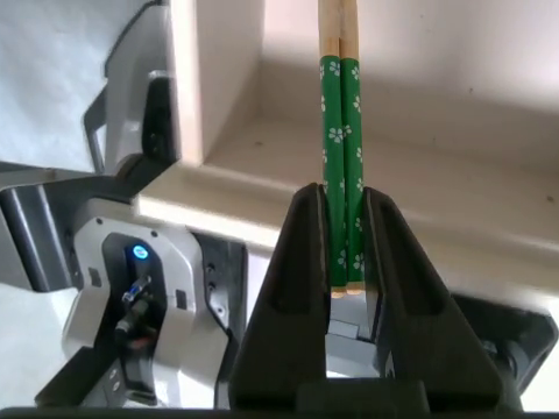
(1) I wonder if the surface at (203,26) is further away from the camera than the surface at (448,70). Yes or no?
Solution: No.
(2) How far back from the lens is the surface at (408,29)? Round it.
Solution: 13 in.
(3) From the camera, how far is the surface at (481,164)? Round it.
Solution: I'd estimate 14 in.
